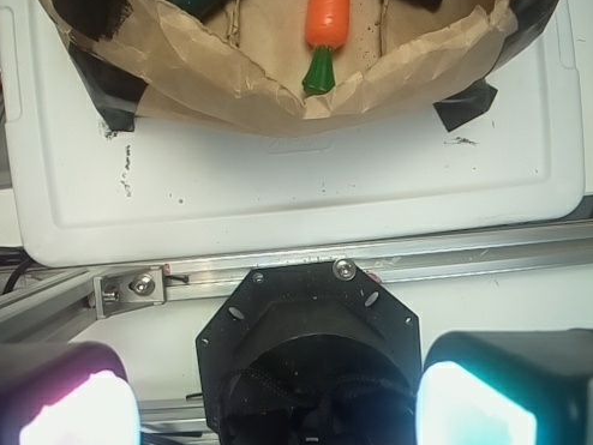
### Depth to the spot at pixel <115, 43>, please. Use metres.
About 0.160 m from the camera.

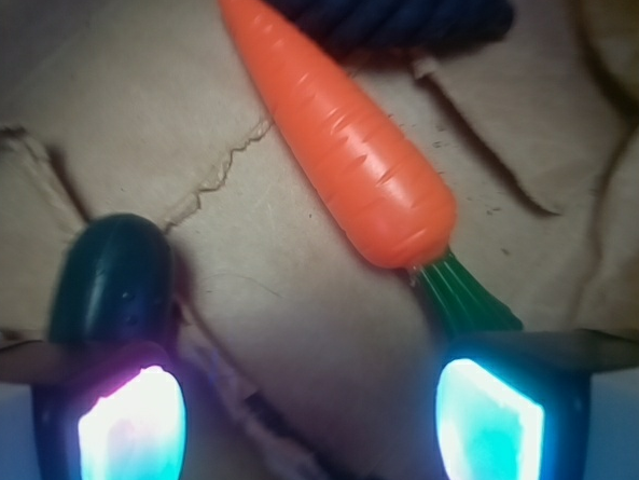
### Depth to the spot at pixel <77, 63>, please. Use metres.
About 0.094 m from the camera.

